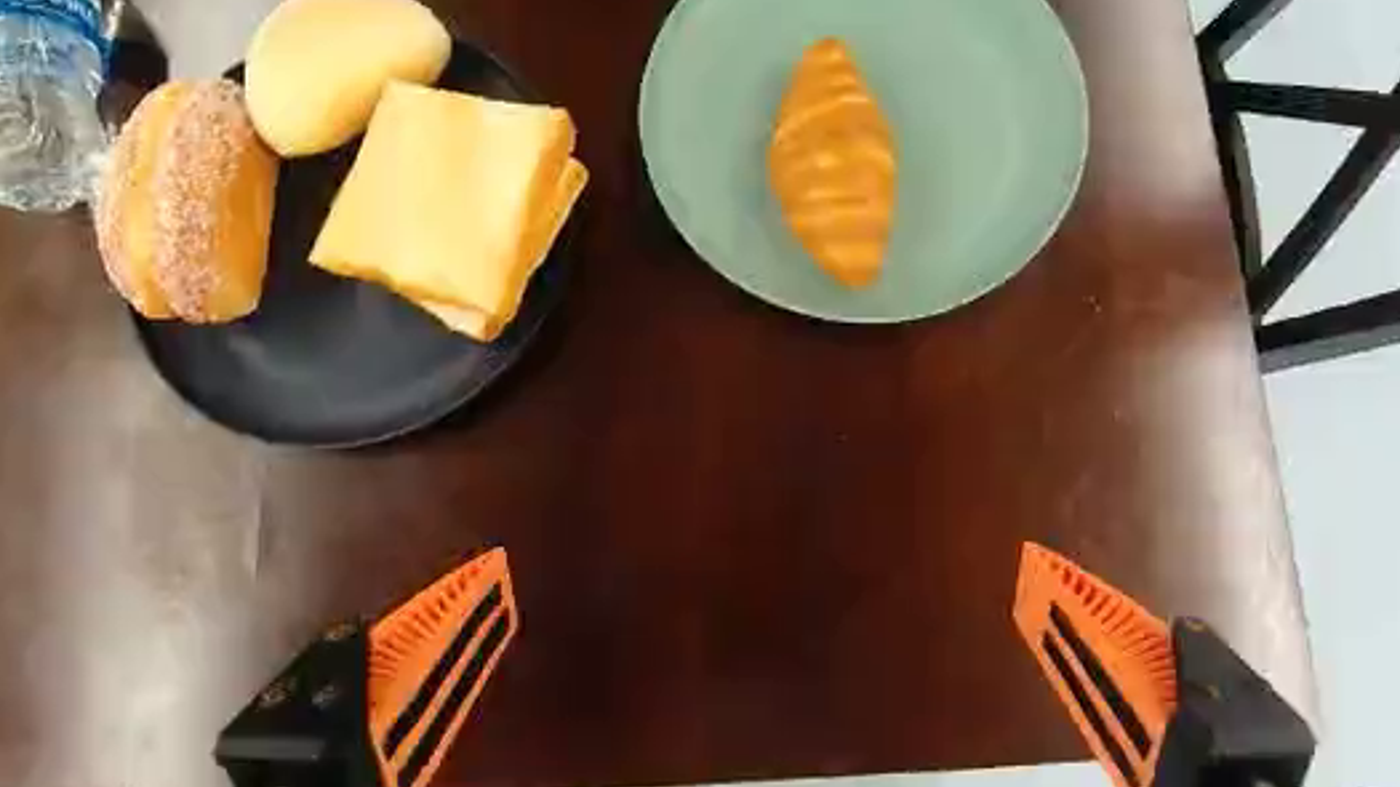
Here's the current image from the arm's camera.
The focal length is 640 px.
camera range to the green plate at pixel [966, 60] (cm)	37.8
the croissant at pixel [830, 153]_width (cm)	6.6
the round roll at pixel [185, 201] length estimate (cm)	12.6
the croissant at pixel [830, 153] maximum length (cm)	13.2
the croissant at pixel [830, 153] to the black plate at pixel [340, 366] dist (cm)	29.4
